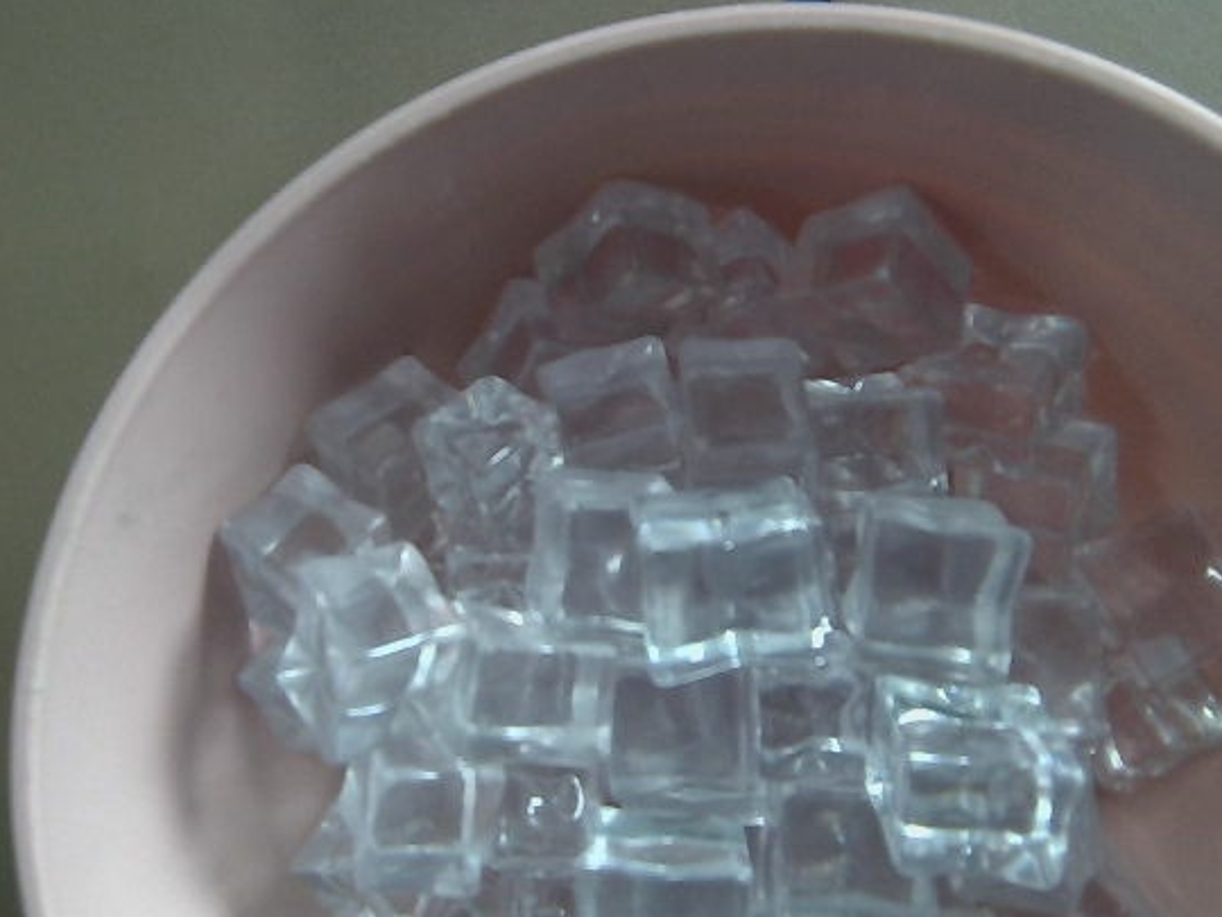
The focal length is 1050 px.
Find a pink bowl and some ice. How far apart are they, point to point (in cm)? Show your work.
Pink bowl: pixel (1105, 200), depth: about 15.0 cm
Ice: pixel (933, 585), depth: about 16.1 cm
Difference in the image plane: about 6.1 cm
Depth difference = 16.1 - 15.0 = 1.1 cm
Straight-line distance = sqrt(difference in the image plane^2 + depth difference^2) = sqrt(6.1^2 + 1.1^2) = 6.2 cm
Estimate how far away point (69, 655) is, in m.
0.144
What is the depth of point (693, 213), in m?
0.182
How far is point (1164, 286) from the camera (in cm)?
15.9
